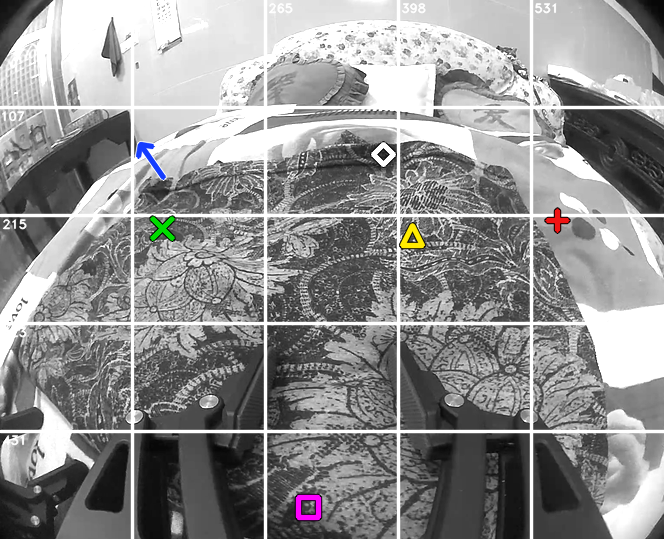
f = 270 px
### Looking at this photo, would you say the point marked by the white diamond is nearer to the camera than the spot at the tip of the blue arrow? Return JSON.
{"value": true}

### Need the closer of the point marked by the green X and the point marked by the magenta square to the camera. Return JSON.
{"value": "point marked by the magenta square"}

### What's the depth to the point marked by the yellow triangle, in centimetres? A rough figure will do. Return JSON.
{"value_cm": 16}

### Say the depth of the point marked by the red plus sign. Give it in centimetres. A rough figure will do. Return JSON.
{"value_cm": 19}

